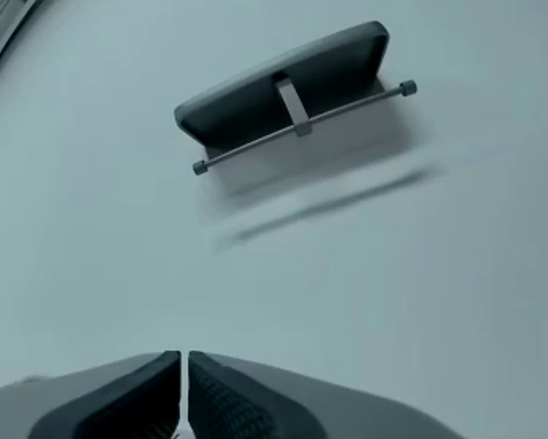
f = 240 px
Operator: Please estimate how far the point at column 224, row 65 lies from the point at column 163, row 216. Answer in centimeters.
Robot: 28.8 cm
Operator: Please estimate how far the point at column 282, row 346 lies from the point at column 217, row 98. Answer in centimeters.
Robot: 33.3 cm
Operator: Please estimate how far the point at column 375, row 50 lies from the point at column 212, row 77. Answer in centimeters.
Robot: 25.8 cm
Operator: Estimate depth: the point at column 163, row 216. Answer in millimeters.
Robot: 375 mm
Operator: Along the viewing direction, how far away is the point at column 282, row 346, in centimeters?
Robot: 31.9 cm
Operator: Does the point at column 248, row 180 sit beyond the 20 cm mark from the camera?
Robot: yep
